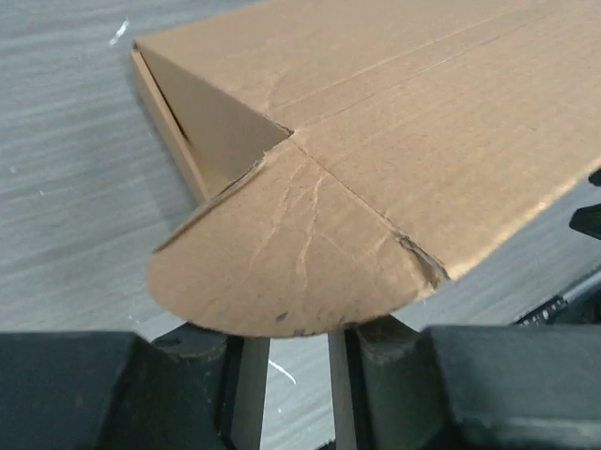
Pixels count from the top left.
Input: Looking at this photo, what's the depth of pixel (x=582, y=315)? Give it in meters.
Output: 0.435 meters
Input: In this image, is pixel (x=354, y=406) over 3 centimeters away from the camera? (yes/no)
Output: yes
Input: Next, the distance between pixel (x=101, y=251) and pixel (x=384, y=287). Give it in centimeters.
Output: 24.2 centimeters
